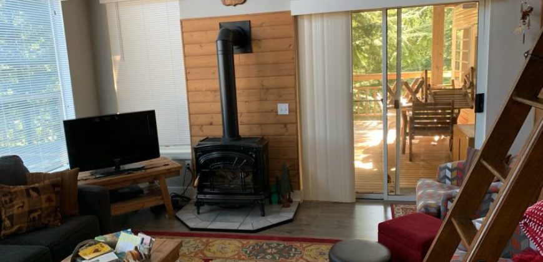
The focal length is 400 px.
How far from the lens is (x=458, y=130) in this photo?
13.6 feet

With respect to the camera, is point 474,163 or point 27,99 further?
point 27,99

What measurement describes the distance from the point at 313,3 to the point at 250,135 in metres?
1.49

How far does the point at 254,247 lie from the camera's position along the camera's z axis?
10.9ft

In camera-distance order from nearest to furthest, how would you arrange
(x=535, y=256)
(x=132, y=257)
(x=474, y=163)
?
1. (x=474, y=163)
2. (x=535, y=256)
3. (x=132, y=257)

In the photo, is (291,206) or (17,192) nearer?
(17,192)

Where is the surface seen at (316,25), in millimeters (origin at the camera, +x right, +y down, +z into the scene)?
(444, -1053, 4020)

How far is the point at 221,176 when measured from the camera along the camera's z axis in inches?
159

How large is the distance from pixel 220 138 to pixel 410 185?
2.12 meters

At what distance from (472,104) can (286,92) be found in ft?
6.07

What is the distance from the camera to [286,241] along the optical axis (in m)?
3.43

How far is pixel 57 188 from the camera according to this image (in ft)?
9.79

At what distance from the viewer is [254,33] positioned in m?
4.09

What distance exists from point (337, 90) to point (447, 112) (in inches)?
46.1

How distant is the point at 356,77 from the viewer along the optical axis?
4.16 meters

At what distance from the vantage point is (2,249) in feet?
8.34

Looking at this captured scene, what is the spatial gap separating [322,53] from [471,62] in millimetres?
1448

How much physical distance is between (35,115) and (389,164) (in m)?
3.53

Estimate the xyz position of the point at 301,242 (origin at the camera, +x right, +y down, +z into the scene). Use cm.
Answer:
(25, 94, 339)

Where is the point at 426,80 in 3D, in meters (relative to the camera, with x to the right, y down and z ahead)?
(1.58, -0.51, 4.10)

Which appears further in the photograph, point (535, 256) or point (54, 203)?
point (54, 203)

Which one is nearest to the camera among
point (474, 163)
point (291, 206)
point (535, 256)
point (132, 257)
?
point (474, 163)

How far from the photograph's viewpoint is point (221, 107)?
13.0 ft
